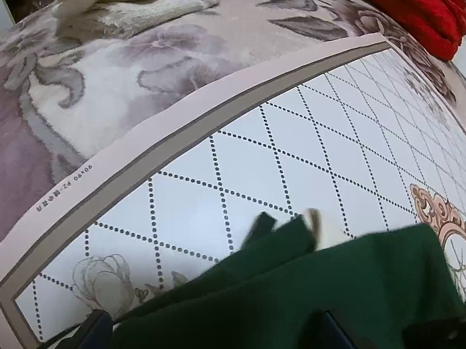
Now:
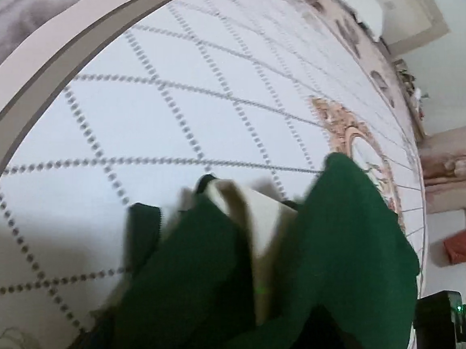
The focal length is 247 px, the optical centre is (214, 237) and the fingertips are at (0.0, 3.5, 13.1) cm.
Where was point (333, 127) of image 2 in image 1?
[430, 218]
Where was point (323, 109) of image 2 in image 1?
[423, 199]
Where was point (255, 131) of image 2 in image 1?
[342, 202]
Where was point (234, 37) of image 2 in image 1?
[349, 121]
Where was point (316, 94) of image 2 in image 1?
[419, 184]
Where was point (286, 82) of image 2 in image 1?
[389, 167]
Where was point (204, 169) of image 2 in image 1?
[290, 217]
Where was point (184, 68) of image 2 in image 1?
[297, 142]
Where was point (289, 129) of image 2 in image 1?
[379, 208]
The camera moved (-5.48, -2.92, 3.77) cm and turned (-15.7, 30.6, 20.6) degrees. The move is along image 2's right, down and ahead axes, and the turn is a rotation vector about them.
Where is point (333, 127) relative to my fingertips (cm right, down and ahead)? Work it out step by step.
Same point in image 1: (430, 218)
Lens distortion: too large to triangulate
Estimated depth ≈ 25.2 cm
Right of the camera ≈ 14.4 cm
Down from the camera ≈ -13.4 cm
From the fingertips = (right, down, depth) - fingertips = (14.4, -13.4, 25.2) - (0.0, 3.5, 13.1) = (14.4, -16.9, 12.1) cm
Is that point where the fingertips would close? no
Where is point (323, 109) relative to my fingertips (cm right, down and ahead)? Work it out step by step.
Same point in image 1: (423, 199)
Lens distortion: too large to triangulate
Estimated depth ≈ 24.3 cm
Right of the camera ≈ 12.8 cm
Down from the camera ≈ -15.1 cm
From the fingertips = (right, down, depth) - fingertips = (12.8, -15.1, 24.3) - (0.0, 3.5, 13.1) = (12.8, -18.6, 11.2) cm
Is that point where the fingertips would close? no
